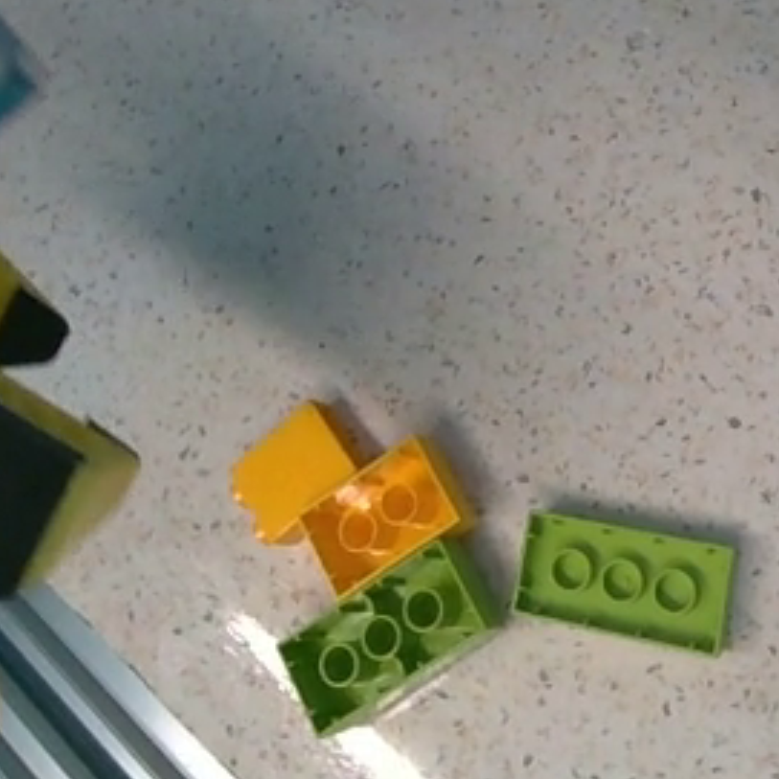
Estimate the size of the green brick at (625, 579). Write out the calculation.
Real size ≈ 6.4 cm
Edge pixels: (524, 558), (729, 602)
Apparent size = sqrt((729 - 524)^2 + (602 - 558)^2) = 210 px
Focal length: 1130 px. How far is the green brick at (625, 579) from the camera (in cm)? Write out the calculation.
Depth = focal length * real size / apparent size = 1130 * 6.4 / 210 = 34.4 cm
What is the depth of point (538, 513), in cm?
34.7
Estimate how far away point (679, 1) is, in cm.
39.8
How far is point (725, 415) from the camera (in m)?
0.352
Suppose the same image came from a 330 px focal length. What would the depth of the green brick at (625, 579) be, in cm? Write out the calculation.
Depth = focal length * real size / apparent size = 330 * 6.4 / 210 = 10.1 cm
